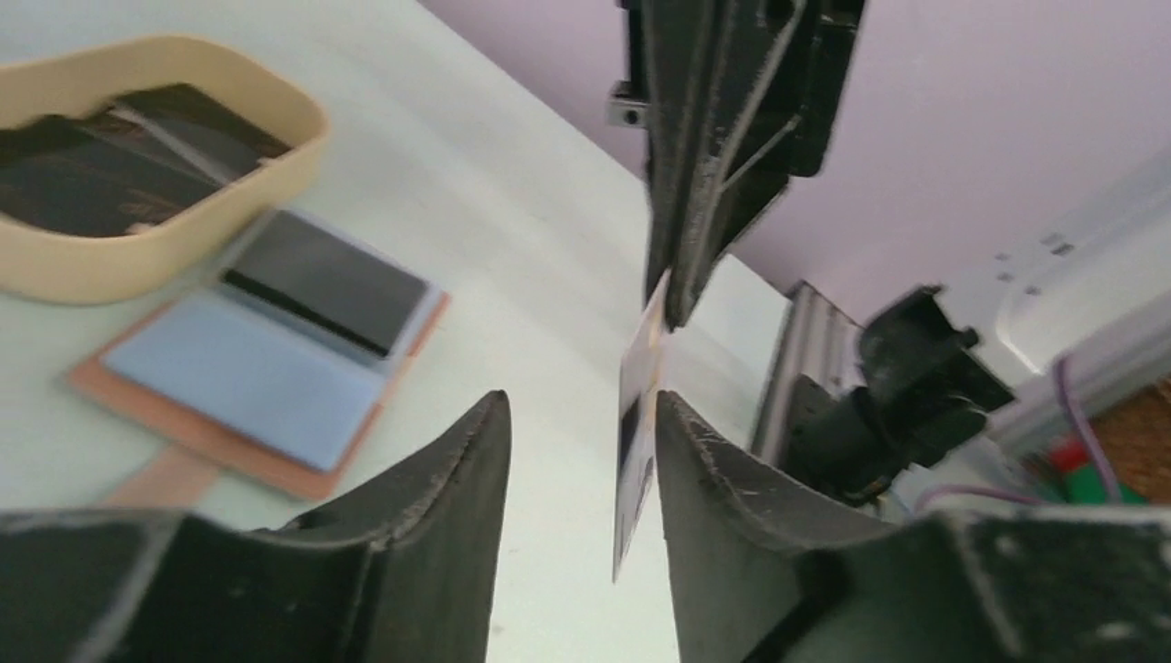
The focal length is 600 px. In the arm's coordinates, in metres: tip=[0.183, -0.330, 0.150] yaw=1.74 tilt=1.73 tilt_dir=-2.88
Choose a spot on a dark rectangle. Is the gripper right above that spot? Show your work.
Dark rectangle: at (315, 275)
Going straight down, the gripper lands at: (399, 625)
Offset right in the image ≈ -0.087 m
Offset up in the image ≈ 0.144 m
Image right, in the arm's axes = (cos(yaw), sin(yaw)) = (cos(1.74), sin(1.74)) = (-0.168, 0.986)
Image up, in the arm's axes = (-sin(yaw), cos(yaw)) = (-0.986, -0.168)
Move = offset right * image right + offset up * image up = -0.087 * (-0.168, 0.986) + 0.144 * (-0.986, -0.168) = (-0.127, -0.110) m
Target = tip + move = (0.183, -0.330) + (-0.127, -0.110) = (0.056, -0.440) m
Distance to move = sqrt((-0.127)^2 + (-0.110)^2) = 0.168 m
Lined up (within 0.02 m)? 0.168 >= 0.02, so no
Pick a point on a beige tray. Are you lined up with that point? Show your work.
Beige tray: at (58, 268)
Going straight down, the gripper lands at: (399, 625)
Offset right in the image ≈ -0.166 m
Offset up in the image ≈ 0.086 m
Image right, in the arm's axes = (cos(yaw), sin(yaw)) = (cos(1.74), sin(1.74)) = (-0.168, 0.986)
Image up, in the arm's axes = (-sin(yaw), cos(yaw)) = (-0.986, -0.168)
Move = offset right * image right + offset up * image up = -0.166 * (-0.168, 0.986) + 0.086 * (-0.986, -0.168) = (-0.057, -0.178) m
Target = tip + move = (0.183, -0.330) + (-0.057, -0.178) = (0.126, -0.508) m
Distance to move = sqrt((-0.057)^2 + (-0.178)^2) = 0.187 m
Lined up (within 0.02 m)? 0.187 >= 0.02, so no
